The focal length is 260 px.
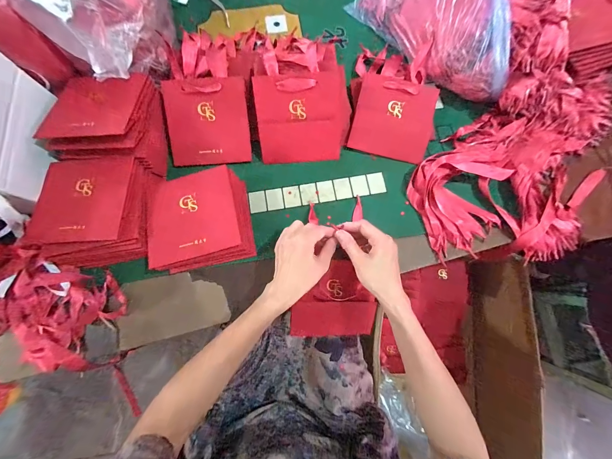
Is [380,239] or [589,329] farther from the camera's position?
[589,329]

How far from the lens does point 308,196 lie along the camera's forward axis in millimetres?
463

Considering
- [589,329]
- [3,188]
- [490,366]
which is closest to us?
[3,188]

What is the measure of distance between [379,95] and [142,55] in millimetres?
407

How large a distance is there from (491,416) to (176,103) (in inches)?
43.50

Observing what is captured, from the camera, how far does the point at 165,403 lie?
30.6cm

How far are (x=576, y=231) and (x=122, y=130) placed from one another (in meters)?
0.737

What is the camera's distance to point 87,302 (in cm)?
40.5

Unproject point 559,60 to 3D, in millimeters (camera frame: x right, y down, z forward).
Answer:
(432, -288, 437)

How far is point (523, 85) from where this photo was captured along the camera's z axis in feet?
1.417

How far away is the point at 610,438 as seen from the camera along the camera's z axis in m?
0.769

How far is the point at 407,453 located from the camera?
0.681 metres

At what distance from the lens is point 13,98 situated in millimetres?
363

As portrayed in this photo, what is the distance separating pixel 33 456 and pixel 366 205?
124.0 cm

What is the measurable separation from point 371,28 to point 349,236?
0.468m

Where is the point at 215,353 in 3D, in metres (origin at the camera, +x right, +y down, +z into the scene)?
(-0.117, 0.160, 0.333)

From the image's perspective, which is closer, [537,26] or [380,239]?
[380,239]

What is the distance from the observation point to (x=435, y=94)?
465 millimetres

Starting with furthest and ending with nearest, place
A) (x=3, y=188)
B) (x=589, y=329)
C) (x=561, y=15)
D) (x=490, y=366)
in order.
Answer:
(x=490, y=366) → (x=589, y=329) → (x=561, y=15) → (x=3, y=188)

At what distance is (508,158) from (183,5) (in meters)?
0.704

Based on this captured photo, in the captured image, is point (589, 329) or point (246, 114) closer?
point (246, 114)

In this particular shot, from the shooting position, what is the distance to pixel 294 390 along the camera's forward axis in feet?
1.659

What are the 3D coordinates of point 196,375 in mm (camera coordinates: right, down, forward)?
(-136, 181, 320)
